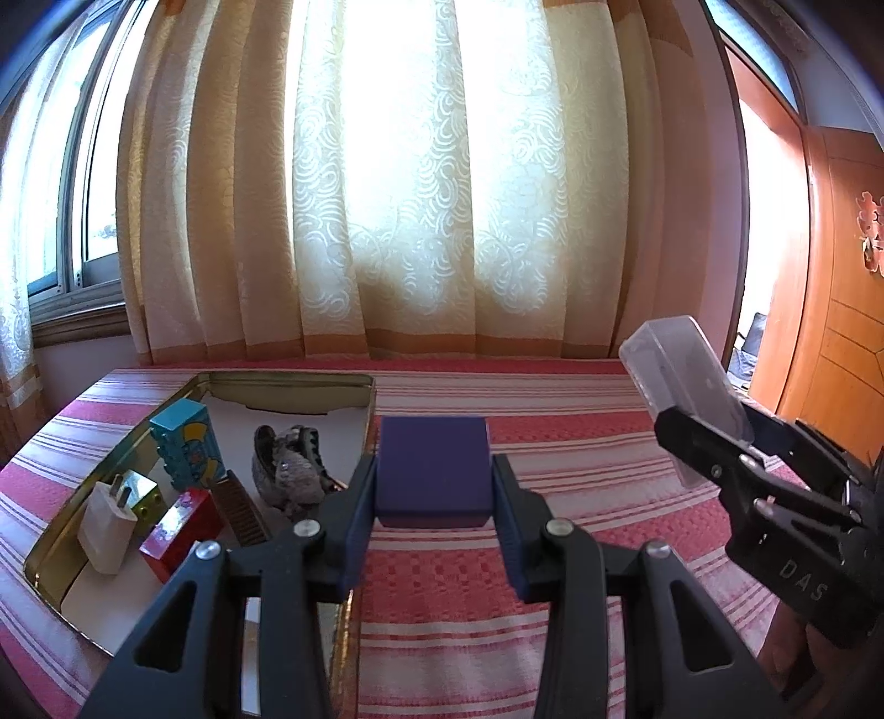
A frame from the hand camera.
### Would a 1.7 cm slot accommodate the purple box widthwise?
nope

### Say the depth of the tin.
around 31.3 cm

### Depth reading at the purple box?
around 10.5 cm

